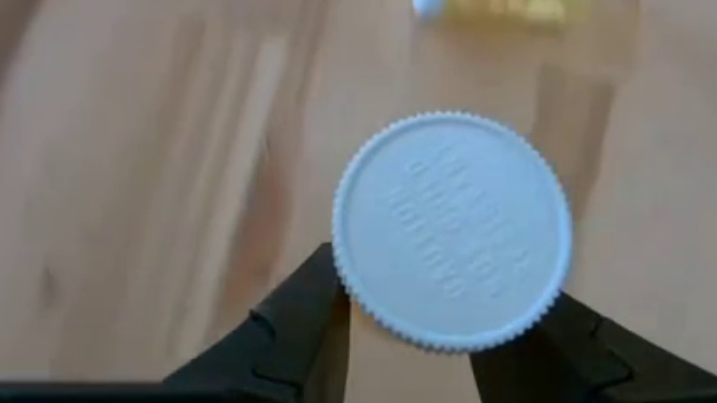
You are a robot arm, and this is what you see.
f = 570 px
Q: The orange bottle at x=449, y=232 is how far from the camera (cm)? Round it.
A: 7 cm.
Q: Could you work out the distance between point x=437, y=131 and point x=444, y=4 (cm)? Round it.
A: 17 cm.
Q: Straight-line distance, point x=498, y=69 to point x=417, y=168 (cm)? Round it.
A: 16 cm.
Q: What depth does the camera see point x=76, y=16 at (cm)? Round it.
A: 20 cm.
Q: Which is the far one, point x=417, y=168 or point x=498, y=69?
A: Point x=498, y=69.
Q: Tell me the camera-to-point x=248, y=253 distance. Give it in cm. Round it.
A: 19 cm.
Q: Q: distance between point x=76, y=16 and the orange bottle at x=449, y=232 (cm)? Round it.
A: 19 cm.
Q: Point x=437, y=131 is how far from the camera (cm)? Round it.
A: 7 cm.
